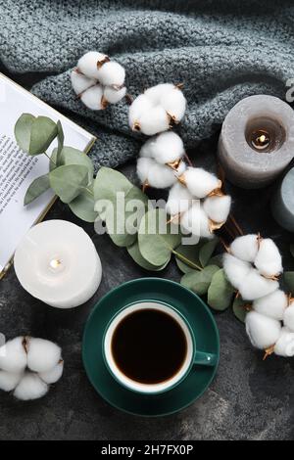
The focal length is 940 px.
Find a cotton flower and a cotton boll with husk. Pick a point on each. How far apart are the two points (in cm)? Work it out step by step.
Cotton flower: pixel (98, 80), depth ≈ 98.0 cm
Cotton boll with husk: pixel (155, 173), depth ≈ 95.7 cm
Difference across the image ≈ 11.4 cm
Depth difference = 98.0 − 95.7 = 2.3 cm
Straight-line distance = √(difference across the image² + depth difference²) = √(11.4² + 2.3²) = 11.6 cm
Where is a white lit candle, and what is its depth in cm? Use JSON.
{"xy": [58, 264], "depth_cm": 95.0}
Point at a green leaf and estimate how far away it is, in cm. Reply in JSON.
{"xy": [125, 216], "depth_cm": 97.1}
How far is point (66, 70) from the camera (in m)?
1.004
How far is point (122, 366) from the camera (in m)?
0.961
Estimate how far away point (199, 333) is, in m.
0.970
